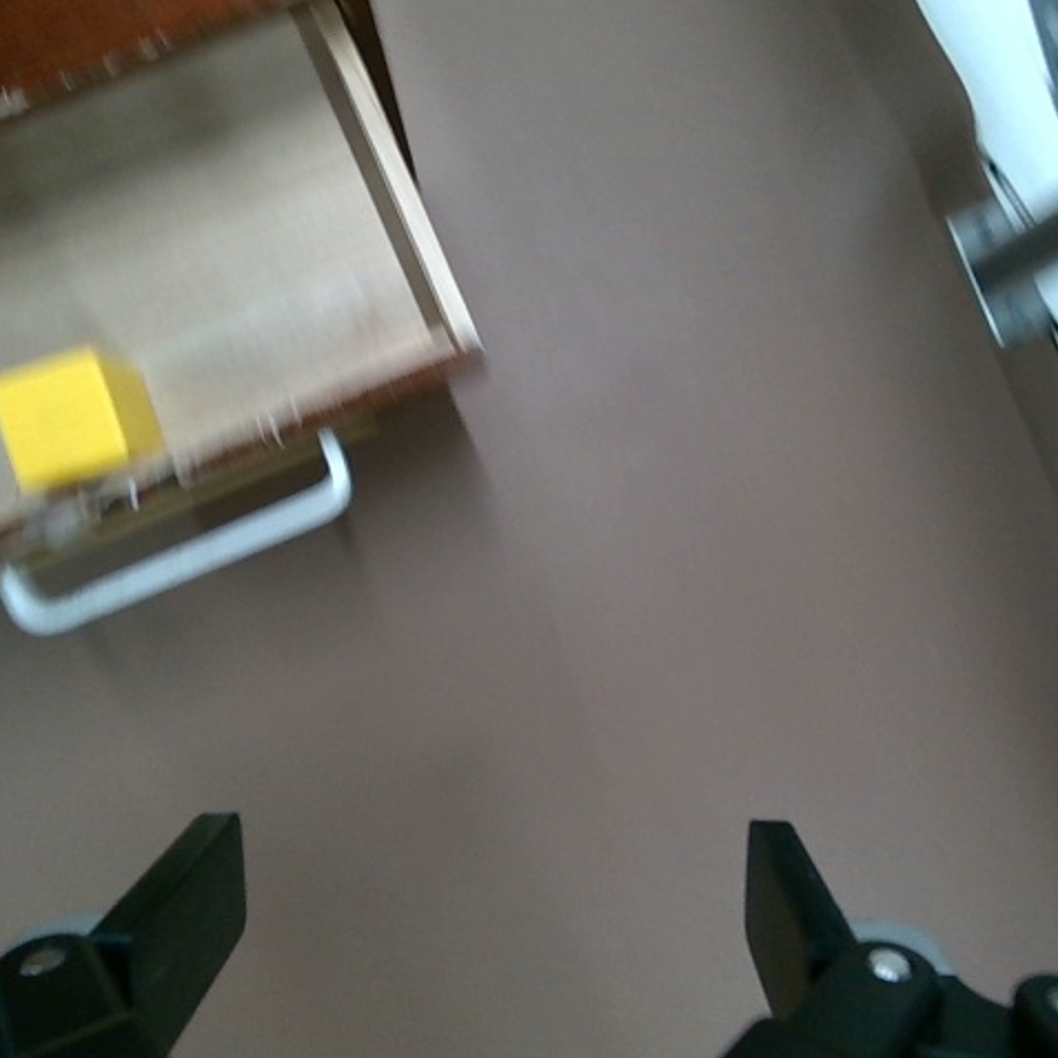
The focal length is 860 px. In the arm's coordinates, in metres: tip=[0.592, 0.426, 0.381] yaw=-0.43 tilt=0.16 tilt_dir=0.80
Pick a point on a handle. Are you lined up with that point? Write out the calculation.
Handle: pixel (45, 615)
Where the gripper would land: (505, 646)
Gap right in the picture ≈ -0.203 m
Gap up in the picture ≈ 0.032 m
Picture right, in the arm's axes = (cos(yaw), sin(yaw)) = (cos(-0.43), sin(-0.43)) = (0.909, -0.417)
Picture up, in the arm's axes = (-sin(yaw), cos(yaw)) = (0.417, 0.909)
Move = gap right × picture right + gap up × picture up = -0.203 × (0.909, -0.417) + 0.032 × (0.417, 0.909) = (-0.171, 0.114) m
New position = tip + move = (0.592, 0.426) + (-0.171, 0.114) = (0.421, 0.540) m
Length of the move = √((-0.171)² + 0.114²) = 0.206 m
Lined up (within 0.02 m)? 0.206 ≥ 0.02, so no
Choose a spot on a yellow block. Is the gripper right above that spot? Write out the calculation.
Yellow block: pixel (74, 413)
Where the gripper would land: (505, 646)
Gap right in the picture ≈ -0.178 m
Gap up in the picture ≈ 0.117 m
Picture right, in the arm's axes = (cos(yaw), sin(yaw)) = (cos(-0.43), sin(-0.43)) = (0.909, -0.417)
Picture up, in the arm's axes = (-sin(yaw), cos(yaw)) = (0.417, 0.909)
Move = gap right × picture right + gap up × picture up = -0.178 × (0.909, -0.417) + 0.117 × (0.417, 0.909) = (-0.113, 0.181) m
New position = tip + move = (0.592, 0.426) + (-0.113, 0.181) = (0.479, 0.607) m
Length of the move = √((-0.113)² + 0.181²) = 0.213 m
Lined up (within 0.02 m)? 0.213 ≥ 0.02, so no
